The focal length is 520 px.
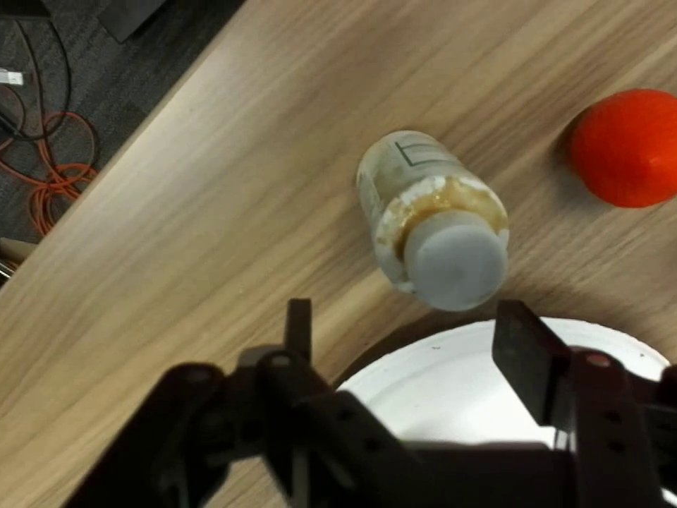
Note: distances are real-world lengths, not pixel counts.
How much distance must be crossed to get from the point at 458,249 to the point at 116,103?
1.30 meters

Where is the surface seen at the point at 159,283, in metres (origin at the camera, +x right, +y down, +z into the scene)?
(-0.088, 0.015, 0.249)

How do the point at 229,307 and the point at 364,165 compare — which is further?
the point at 229,307

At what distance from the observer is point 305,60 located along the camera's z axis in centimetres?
20.9

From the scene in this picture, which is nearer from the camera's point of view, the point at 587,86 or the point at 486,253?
the point at 486,253

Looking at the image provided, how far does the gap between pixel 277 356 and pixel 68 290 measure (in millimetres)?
174

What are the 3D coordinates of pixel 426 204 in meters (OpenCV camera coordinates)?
(0.026, -0.014, 0.154)

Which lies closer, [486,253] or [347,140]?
[486,253]

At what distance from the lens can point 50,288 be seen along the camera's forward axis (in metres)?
0.25

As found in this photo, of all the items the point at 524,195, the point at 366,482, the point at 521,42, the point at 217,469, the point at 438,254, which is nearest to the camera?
the point at 366,482

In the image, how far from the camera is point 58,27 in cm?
117.2

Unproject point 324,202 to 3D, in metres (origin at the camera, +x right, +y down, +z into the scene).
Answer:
(-0.006, -0.023, 0.234)

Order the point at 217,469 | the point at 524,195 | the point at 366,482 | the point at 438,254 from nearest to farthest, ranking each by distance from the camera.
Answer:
the point at 366,482 < the point at 217,469 < the point at 438,254 < the point at 524,195

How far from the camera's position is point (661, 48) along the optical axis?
0.697 feet

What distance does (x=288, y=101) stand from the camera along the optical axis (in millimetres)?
215

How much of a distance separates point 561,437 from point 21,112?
1456 millimetres

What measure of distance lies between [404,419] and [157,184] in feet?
0.59

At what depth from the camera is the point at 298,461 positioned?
102 millimetres

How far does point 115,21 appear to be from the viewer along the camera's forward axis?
1103 mm

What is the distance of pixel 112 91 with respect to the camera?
123.4 cm

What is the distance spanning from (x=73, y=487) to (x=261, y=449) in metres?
0.25

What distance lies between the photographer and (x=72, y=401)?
0.28 m

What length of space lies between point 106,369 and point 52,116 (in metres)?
1.21
